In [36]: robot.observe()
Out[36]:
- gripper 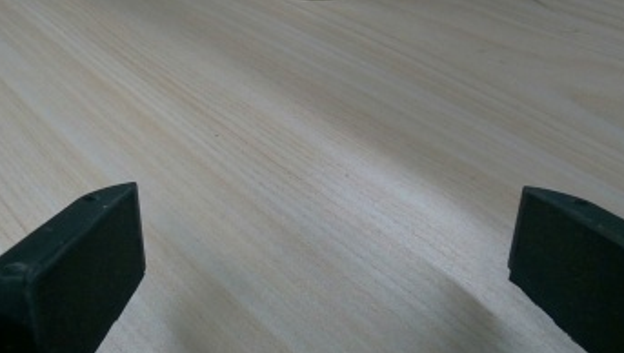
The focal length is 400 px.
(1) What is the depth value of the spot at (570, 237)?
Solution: 7.5 cm
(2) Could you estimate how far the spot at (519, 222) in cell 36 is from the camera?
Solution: 8.7 cm
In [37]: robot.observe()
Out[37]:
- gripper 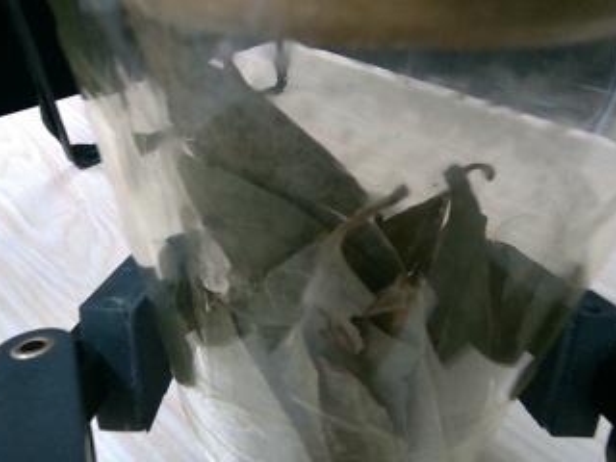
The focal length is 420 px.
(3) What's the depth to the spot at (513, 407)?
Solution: 16.6 cm
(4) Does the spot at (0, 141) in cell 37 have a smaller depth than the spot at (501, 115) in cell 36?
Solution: nope
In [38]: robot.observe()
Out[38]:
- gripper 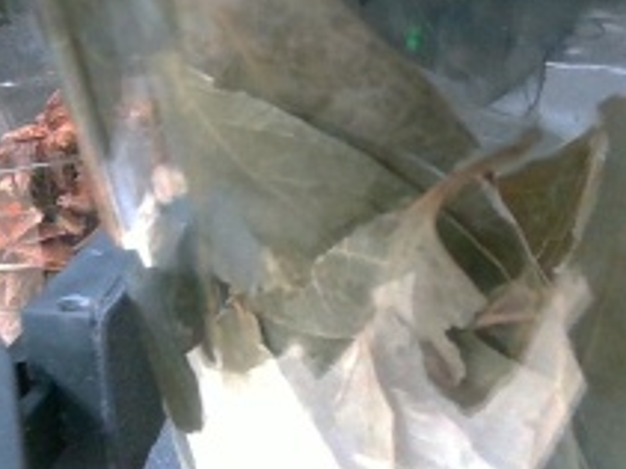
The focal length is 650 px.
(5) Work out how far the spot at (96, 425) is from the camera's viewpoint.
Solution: 7.5 cm
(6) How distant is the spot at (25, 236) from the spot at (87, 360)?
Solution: 8.7 cm
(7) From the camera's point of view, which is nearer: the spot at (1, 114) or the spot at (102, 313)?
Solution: the spot at (102, 313)
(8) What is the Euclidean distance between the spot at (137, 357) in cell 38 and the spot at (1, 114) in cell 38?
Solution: 7.8 cm
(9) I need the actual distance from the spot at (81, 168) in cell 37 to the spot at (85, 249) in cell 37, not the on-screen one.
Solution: 8.8 cm
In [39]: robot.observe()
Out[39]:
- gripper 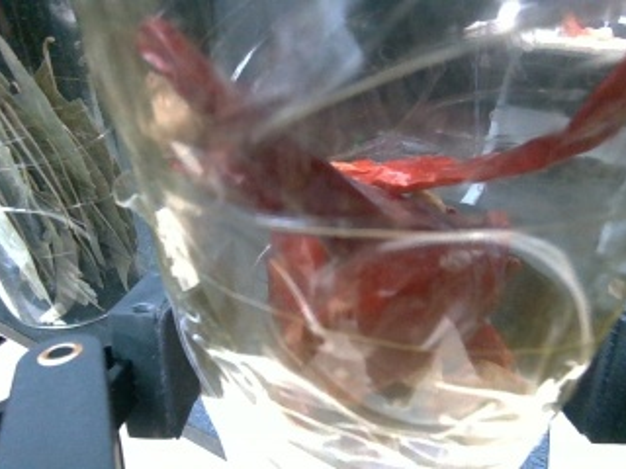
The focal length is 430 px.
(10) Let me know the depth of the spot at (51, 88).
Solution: 15.6 cm
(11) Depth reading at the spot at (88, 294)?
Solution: 18.8 cm
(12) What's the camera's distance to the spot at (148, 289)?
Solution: 7.8 cm
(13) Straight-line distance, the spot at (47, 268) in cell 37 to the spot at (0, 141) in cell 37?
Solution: 16.4 cm
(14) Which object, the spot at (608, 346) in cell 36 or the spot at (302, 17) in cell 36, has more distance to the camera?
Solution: the spot at (302, 17) in cell 36
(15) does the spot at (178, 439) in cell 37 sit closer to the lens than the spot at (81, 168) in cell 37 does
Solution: yep
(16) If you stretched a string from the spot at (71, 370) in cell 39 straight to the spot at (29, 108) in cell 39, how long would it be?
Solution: 12.6 cm
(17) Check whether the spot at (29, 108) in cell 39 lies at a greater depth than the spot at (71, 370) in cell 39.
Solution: yep
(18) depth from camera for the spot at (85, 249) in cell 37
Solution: 22.3 cm
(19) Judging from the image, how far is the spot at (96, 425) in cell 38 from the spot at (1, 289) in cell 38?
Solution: 9.4 cm
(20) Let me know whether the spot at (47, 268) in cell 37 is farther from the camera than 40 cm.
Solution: nope
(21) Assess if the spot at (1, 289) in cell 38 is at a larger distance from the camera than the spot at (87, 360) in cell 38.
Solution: yep
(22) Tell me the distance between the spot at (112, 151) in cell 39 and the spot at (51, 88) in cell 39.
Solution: 3.1 cm
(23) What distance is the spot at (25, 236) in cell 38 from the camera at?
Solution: 14.9 cm
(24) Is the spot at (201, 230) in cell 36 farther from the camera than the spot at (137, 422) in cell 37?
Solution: yep
